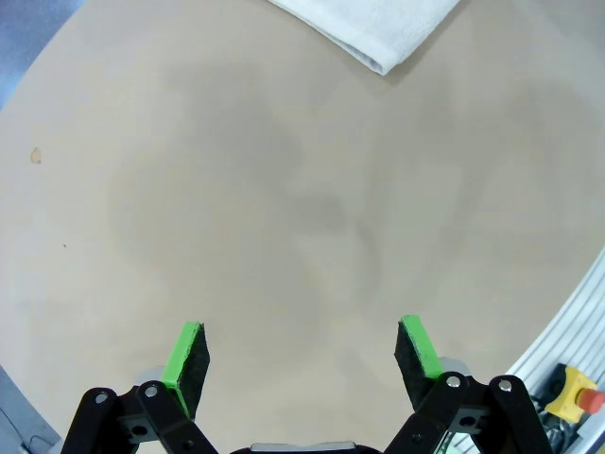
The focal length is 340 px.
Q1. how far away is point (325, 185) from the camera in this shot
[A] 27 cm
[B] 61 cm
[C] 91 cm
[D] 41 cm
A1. [A]

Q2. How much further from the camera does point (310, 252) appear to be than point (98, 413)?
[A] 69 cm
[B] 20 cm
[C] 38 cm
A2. [B]

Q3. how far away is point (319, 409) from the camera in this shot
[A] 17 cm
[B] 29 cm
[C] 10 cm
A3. [B]

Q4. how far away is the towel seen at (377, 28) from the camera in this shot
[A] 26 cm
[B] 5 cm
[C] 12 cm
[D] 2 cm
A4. [A]

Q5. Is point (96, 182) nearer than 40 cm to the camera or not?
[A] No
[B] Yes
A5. [B]

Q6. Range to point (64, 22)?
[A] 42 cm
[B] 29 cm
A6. [B]

